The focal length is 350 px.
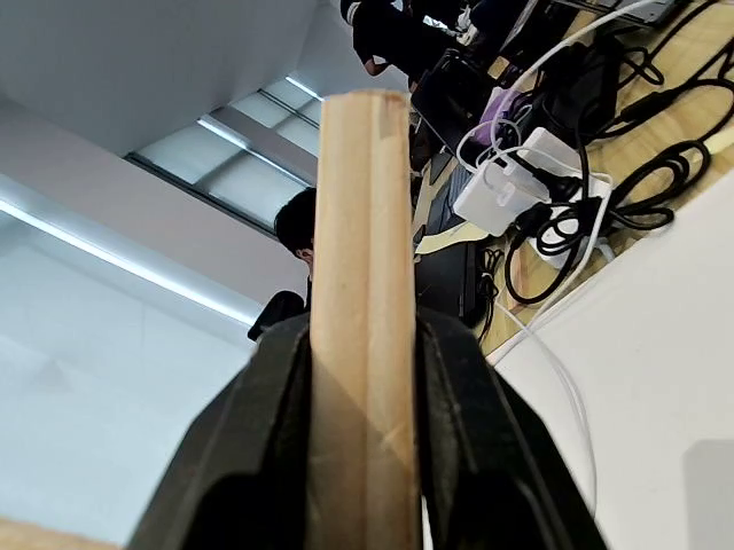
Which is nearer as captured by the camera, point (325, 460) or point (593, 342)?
point (325, 460)

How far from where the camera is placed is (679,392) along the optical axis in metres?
0.20

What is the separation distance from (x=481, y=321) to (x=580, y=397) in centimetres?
21.5

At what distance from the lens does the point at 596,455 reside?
0.760 feet

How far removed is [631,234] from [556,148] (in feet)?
0.43

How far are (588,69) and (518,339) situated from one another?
419mm

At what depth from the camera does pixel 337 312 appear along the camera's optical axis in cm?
7.5

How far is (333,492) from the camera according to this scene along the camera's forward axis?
0.214 feet

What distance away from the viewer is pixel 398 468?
6.7 cm

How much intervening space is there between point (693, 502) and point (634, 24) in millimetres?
557

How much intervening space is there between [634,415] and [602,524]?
0.07 metres

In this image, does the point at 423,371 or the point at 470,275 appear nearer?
the point at 423,371

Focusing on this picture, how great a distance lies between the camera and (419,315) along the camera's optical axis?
0.08 metres

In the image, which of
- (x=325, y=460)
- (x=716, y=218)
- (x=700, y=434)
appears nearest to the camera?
(x=325, y=460)

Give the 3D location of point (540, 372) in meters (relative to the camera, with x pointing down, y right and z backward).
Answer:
(0.069, 0.157, -0.314)

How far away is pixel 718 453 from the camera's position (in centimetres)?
17.2

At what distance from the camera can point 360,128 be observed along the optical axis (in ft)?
0.30

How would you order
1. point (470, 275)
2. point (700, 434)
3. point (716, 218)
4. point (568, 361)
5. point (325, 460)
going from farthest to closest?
point (470, 275) > point (568, 361) > point (716, 218) > point (700, 434) > point (325, 460)

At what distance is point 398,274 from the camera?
7.9 centimetres

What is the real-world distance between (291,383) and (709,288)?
0.27 metres

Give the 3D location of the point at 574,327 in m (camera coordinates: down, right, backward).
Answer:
(0.027, 0.180, -0.303)

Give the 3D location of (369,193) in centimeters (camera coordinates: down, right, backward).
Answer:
(-2.5, 0.1, -8.6)

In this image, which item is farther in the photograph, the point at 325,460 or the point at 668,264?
the point at 668,264
